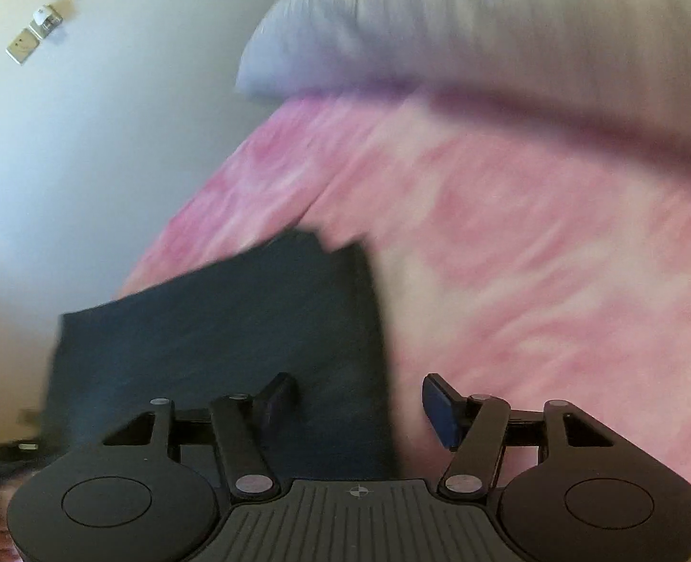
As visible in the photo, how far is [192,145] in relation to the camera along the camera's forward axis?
0.865 metres

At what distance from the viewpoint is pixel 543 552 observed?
0.110ft

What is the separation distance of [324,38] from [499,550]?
0.357m

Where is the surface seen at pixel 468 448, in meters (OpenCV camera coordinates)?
(0.026, 0.035, 0.065)

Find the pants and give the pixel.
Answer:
(245,328)

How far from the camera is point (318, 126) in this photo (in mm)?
314

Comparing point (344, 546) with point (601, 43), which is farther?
point (601, 43)

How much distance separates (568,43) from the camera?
0.142 meters

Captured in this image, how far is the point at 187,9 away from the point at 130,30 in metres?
0.161

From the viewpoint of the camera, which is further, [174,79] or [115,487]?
[174,79]

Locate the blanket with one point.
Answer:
[526, 261]

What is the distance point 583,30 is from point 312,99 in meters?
0.282

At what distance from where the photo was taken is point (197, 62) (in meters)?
0.752

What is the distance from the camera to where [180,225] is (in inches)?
13.04

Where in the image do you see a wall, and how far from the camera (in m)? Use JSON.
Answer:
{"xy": [97, 156], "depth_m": 0.731}

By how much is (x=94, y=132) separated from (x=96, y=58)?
0.678 ft

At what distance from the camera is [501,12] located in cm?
16.5

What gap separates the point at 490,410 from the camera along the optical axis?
3.29 inches

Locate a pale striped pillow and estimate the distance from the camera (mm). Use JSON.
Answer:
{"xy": [503, 27], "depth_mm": 168}

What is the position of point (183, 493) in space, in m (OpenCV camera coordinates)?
(-0.028, 0.036, 0.048)

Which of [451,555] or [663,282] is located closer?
[451,555]
